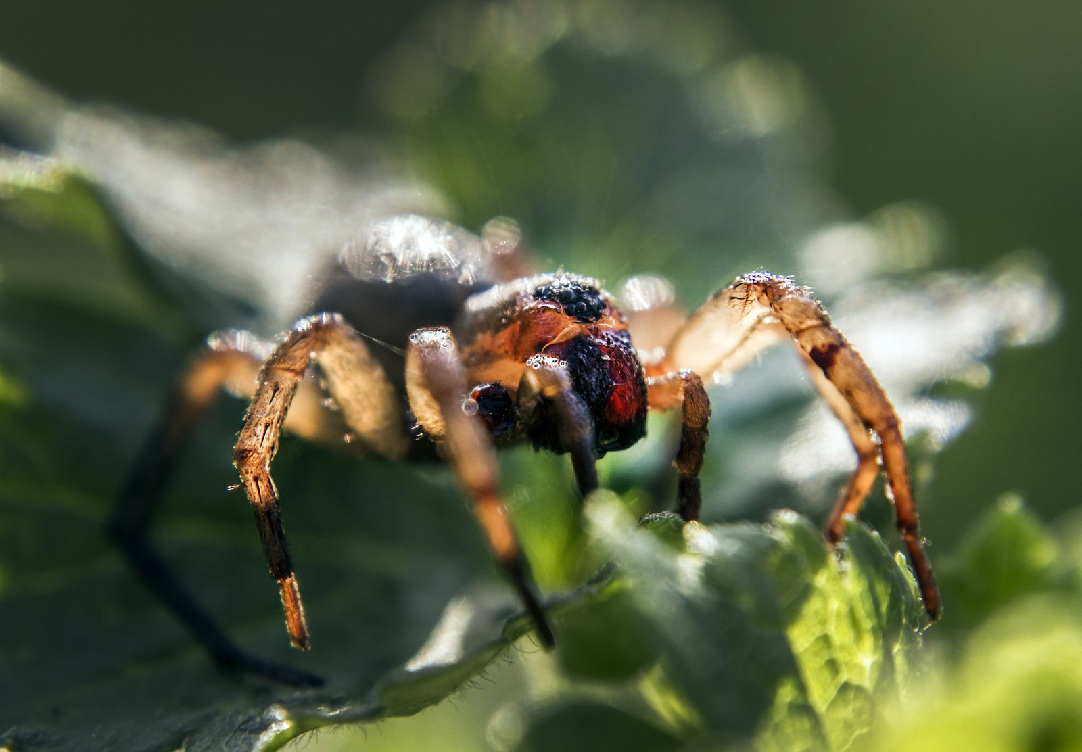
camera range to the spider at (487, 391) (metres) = 0.047
